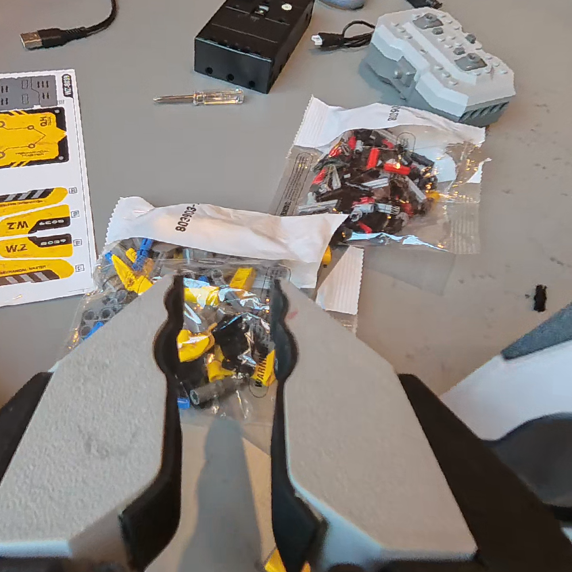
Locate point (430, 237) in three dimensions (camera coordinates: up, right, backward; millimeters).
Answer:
(26, 82, -286)

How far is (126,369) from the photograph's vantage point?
9.0cm

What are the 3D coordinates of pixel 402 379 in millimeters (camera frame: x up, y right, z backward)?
(-19, 23, -95)

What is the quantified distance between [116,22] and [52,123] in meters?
0.12

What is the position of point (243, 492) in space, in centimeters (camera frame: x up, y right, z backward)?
(-8.7, -1.8, -18.7)

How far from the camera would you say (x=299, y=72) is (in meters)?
0.36

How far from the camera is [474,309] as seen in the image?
0.26 meters

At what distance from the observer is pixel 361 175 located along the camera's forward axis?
292mm

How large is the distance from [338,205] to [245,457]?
0.493ft

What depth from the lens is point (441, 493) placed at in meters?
0.07

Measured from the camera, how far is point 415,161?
314mm

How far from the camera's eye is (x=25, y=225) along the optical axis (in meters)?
0.24

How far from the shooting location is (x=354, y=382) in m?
0.09

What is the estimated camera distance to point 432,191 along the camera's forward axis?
30.3cm
